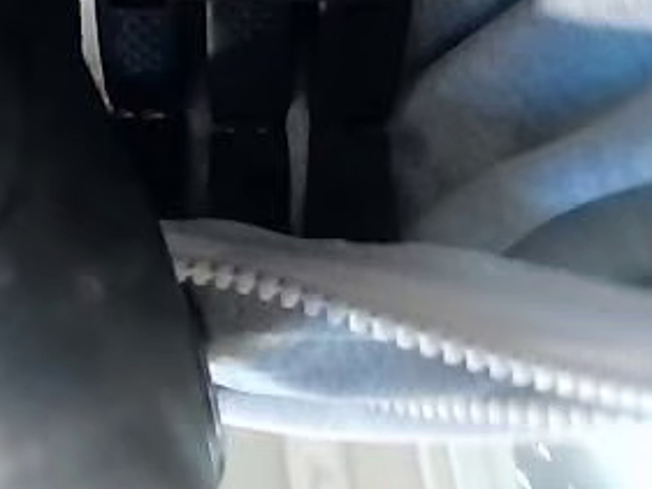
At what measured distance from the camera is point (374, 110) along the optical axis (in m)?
0.10

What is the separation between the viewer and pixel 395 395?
0.09m

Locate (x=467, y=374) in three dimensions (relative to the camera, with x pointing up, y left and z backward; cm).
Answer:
(-1.6, -1.7, -9.2)

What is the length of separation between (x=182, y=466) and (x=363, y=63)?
5.9cm

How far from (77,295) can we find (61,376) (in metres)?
0.01

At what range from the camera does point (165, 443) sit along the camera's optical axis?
83mm

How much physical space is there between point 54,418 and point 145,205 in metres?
0.03

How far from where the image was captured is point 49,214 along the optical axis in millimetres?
60

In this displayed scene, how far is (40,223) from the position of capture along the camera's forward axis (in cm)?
6.0

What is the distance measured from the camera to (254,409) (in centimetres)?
10.3

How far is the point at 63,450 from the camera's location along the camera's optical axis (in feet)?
0.25

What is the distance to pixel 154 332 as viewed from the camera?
75mm

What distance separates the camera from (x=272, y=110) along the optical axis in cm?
10.8

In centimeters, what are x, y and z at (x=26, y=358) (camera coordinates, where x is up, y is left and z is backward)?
(-1.2, 3.0, -6.7)

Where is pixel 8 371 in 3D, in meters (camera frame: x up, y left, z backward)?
(-0.013, 0.032, -0.067)
